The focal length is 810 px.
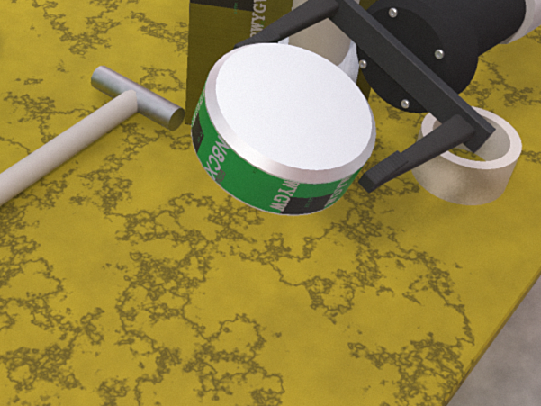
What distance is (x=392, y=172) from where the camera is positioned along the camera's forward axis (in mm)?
393

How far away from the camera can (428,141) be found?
1.355 feet

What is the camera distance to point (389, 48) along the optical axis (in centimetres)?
44.3

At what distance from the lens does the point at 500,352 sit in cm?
147.2

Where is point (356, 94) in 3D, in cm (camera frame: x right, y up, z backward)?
(4.2, 5.2, -39.5)

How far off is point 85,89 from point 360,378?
1.449ft

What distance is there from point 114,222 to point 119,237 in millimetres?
19

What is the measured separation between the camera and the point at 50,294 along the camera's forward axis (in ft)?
2.21

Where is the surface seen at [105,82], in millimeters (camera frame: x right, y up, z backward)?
(-176, 129, -852)

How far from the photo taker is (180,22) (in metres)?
0.99

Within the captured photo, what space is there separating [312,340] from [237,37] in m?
0.30

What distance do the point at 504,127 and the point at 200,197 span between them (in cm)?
31.2

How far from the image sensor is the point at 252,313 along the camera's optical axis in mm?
682

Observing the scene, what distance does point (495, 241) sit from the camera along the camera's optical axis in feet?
2.54

